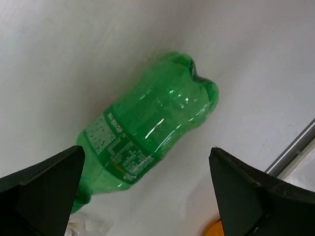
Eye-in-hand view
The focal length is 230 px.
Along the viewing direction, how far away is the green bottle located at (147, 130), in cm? 16.3 cm
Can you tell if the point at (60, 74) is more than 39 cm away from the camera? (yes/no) no
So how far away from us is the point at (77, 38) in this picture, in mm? 175 mm
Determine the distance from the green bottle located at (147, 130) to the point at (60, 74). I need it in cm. 8.5 cm
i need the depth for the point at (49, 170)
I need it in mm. 102 mm
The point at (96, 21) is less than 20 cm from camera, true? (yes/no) yes
